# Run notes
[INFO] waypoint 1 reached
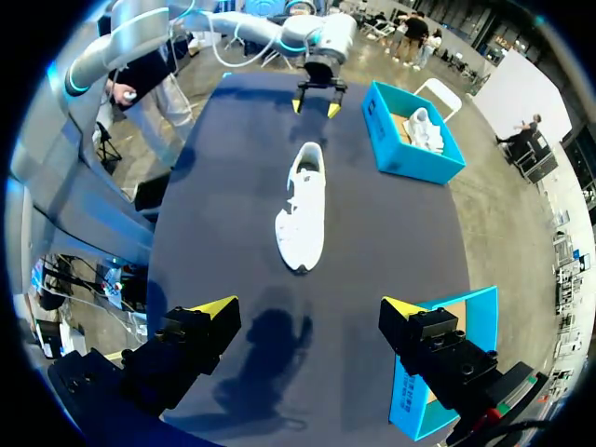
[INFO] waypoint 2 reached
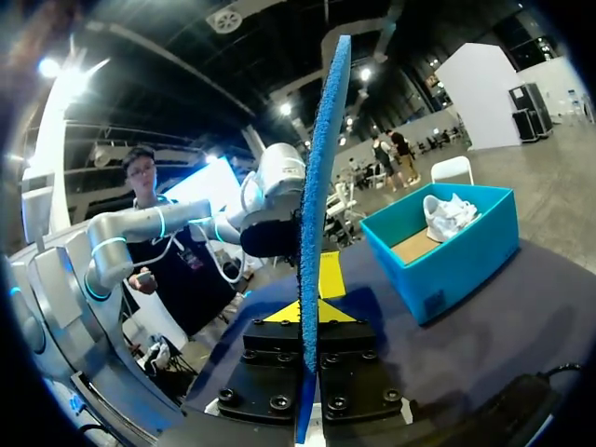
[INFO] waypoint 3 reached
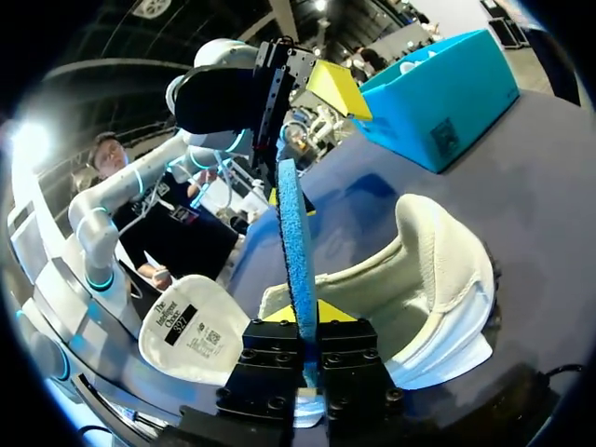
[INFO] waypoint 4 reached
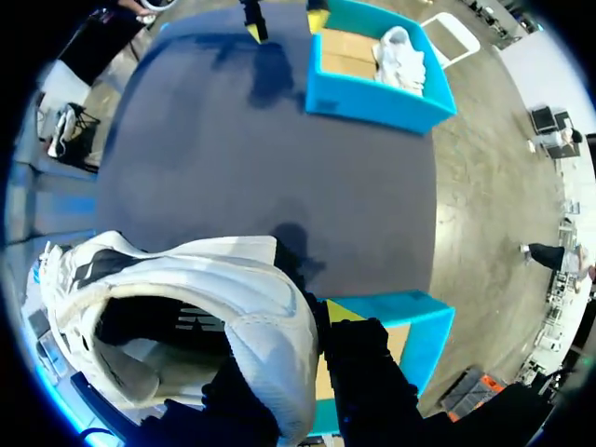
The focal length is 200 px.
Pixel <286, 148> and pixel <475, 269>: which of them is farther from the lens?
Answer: pixel <475, 269>
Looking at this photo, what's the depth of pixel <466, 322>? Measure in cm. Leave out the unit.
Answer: 141.8
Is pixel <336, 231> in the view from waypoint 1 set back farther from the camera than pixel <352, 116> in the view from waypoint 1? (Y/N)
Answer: N
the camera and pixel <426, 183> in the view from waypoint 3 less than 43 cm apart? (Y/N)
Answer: Y
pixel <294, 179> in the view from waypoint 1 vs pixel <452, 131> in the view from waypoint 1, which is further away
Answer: pixel <452, 131> in the view from waypoint 1
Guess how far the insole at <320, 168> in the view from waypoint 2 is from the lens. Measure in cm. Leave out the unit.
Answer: 6.3
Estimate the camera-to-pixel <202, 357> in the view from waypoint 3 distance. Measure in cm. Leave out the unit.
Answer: 10.5
